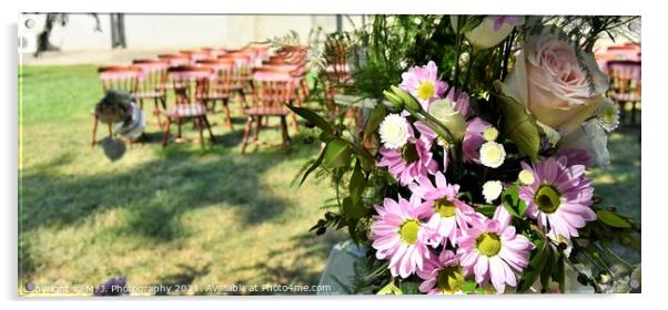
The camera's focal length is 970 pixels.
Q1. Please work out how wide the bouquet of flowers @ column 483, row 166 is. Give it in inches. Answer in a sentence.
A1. The bouquet of flowers @ column 483, row 166 measures 11.2 inches across.

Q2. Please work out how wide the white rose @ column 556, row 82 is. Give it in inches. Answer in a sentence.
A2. The white rose @ column 556, row 82 measures 3.3 inches across.

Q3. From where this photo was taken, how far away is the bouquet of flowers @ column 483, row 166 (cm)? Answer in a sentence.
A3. In this image, the depth of the bouquet of flowers @ column 483, row 166 is roughly 87.3 centimetres.

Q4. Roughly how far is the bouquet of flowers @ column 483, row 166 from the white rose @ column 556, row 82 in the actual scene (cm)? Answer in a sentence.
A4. The distance of the bouquet of flowers @ column 483, row 166 from the white rose @ column 556, row 82 is about 10.0 centimetres.

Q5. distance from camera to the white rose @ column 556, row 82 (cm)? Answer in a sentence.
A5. In this image, the depth of the white rose @ column 556, row 82 is roughly 83.6 centimetres.

